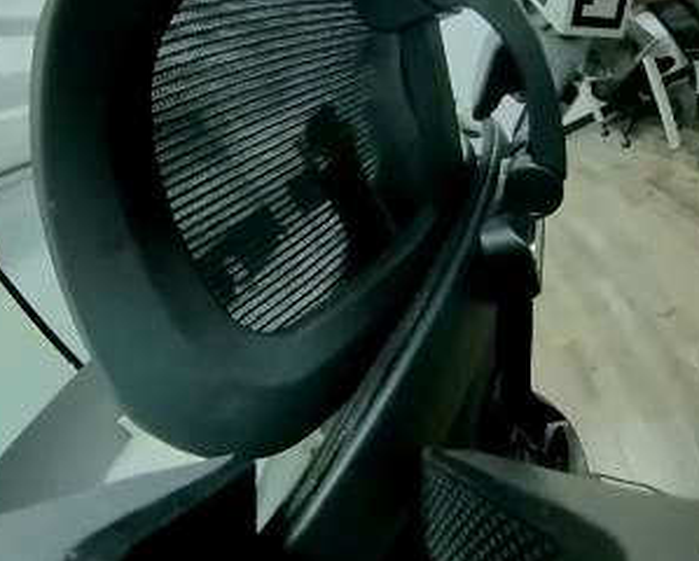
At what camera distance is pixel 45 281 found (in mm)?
1050

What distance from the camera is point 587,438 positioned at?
928 mm

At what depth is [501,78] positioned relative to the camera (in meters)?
0.324

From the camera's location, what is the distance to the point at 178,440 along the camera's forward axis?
0.302 feet
